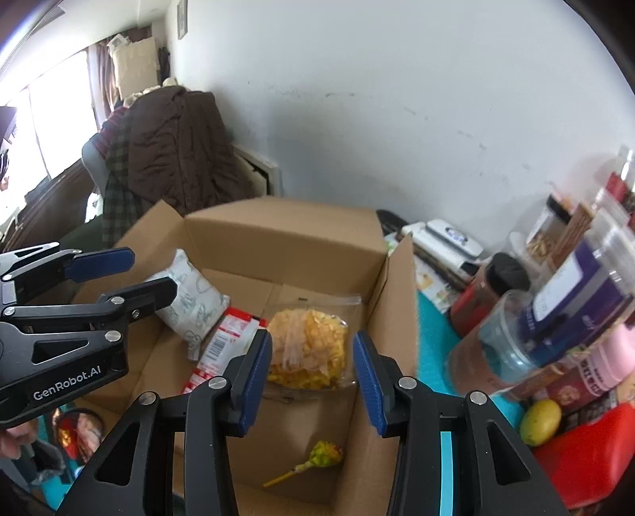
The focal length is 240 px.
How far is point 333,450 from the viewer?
159mm

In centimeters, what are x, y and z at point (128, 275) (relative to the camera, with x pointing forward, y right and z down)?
(18.9, -18.0, 0.5)

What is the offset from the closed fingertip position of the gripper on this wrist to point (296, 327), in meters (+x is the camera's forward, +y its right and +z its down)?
(0.097, -0.017, 0.017)

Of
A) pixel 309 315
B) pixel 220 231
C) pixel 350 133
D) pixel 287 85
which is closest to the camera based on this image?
pixel 309 315

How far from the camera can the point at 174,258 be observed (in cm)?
24.4

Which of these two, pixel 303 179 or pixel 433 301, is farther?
pixel 303 179

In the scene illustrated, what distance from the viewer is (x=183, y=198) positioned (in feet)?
2.079

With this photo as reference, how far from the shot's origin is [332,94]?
425mm

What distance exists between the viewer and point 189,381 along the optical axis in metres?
0.204

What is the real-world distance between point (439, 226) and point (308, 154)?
15.89 inches

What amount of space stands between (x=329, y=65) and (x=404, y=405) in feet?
1.880

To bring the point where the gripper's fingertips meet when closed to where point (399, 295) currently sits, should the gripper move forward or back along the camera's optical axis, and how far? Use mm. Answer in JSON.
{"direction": "forward", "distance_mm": 44}

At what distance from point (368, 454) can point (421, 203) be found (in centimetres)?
39.8

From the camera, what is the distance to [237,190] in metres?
0.738

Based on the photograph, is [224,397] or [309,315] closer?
[224,397]

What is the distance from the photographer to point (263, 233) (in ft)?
0.813

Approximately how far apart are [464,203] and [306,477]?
0.410 meters

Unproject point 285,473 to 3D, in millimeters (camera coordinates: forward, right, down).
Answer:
(156, -24, 175)

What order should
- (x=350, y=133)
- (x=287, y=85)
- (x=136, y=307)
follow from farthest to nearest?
(x=287, y=85)
(x=350, y=133)
(x=136, y=307)

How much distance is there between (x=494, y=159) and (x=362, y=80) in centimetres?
27.8

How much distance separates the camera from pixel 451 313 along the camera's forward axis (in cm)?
28.2

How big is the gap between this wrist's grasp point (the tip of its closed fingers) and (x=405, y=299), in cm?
7.3

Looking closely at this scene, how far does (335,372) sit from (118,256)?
203 mm

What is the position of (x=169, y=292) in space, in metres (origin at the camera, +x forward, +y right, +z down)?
(0.129, -0.087, 0.013)

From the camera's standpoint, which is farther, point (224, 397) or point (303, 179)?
point (303, 179)

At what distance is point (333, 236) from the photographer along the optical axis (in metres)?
0.243

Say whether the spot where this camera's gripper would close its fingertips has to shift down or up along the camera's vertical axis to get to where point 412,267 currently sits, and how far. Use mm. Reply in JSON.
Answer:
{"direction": "up", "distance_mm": 39}
